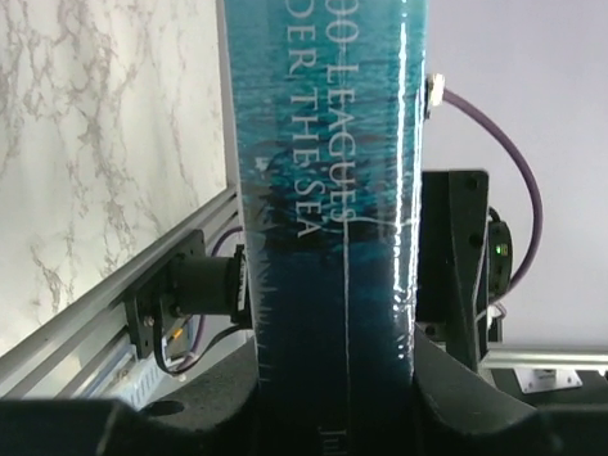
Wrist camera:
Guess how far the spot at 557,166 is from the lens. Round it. 30 inches
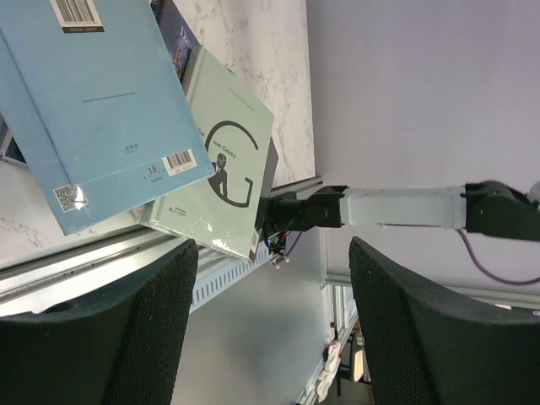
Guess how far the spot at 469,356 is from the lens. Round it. 2 inches
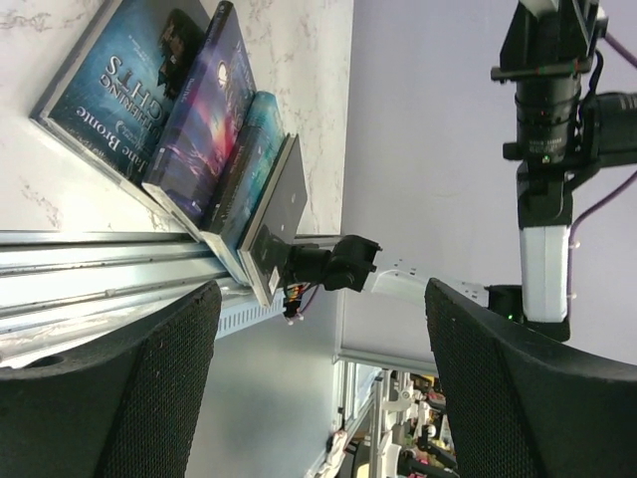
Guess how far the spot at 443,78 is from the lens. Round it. 35 inches
